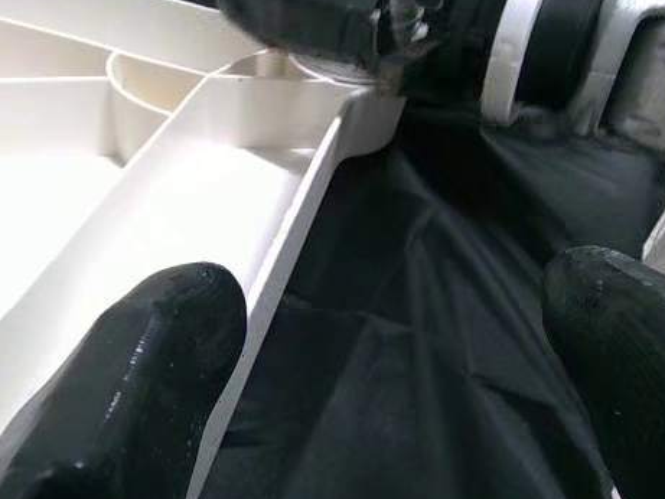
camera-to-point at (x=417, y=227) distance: 21 cm
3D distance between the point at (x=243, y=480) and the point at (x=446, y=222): 12 cm
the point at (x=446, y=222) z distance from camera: 21 cm
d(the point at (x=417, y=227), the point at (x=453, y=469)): 9 cm
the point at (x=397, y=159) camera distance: 24 cm
